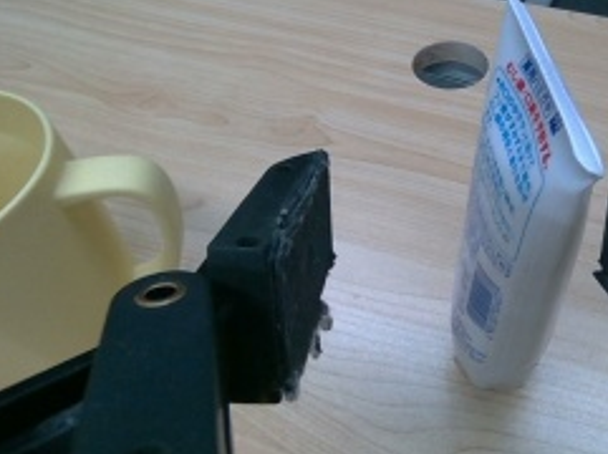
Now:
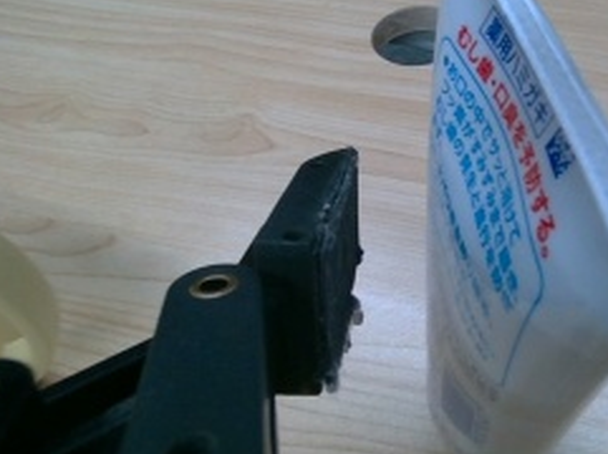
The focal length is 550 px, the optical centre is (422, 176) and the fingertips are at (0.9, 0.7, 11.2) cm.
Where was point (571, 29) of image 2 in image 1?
[574, 70]
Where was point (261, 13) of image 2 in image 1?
[321, 36]
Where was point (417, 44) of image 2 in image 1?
[448, 71]
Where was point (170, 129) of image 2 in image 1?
[246, 122]
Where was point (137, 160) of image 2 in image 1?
[220, 144]
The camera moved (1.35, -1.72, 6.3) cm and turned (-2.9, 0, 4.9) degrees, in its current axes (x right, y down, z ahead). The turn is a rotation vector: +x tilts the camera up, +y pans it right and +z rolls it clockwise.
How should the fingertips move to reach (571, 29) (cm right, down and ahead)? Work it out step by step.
In image 1: (574, 70)
Lens distortion: small
Corrected for the turn = (574, 70) rotated by (2.9, 0, -4.9) degrees = (565, 28)
Shift in x = 565 − 571 = -6 px, too small to triangulate
Depth ≈ 28.5 cm
Right of the camera = (x − centre x) × depth ÷ focal length = (571 − 422) × 28.5 ÷ 550 = 7.7 cm
Down from the camera = (y − centre y) × depth ÷ focal length = (29 − 176) × 28.5 ÷ 550 = -7.6 cm
Offset = (right, down, depth) − fingertips = (7.7, -7.6, 28.5) − (0.9, 0.7, 11.2) = (6.8, -8.3, 17.3) cm
Between the fingers? no
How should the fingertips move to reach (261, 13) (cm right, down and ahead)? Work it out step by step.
In image 1: (321, 36)
Lens distortion: small
Corrected for the turn = (321, 36) rotated by (2.9, 0, -4.9) degrees = (307, 15)
Shift in x = 307 − 261 = 46 px
Pixels from centre = 307 − 422 = -115 px
Depth = (focal length × move right − pixels from centre × move ahead) ÷ shift = (550 × 1.35 − (-115) × 6.3) ÷ 46 = (742.5 − (-724.5)) ÷ 46 = 1467 ÷ 46 = 31.9 cm
Right of the camera = (x − centre x) × depth ÷ focal length = (261 − 422) × 31.9 ÷ 550 = -9.3 cm
Down from the camera = (y − centre y) × depth ÷ focal length = (13 − 176) × 31.9 ÷ 550 = -9.5 cm
Offset = (right, down, depth) − fingertips = (-9.3, -9.5, 31.9) − (0.9, 0.7, 11.2) = (-10.2, -10.2, 20.7) cm
Between the fingers? no
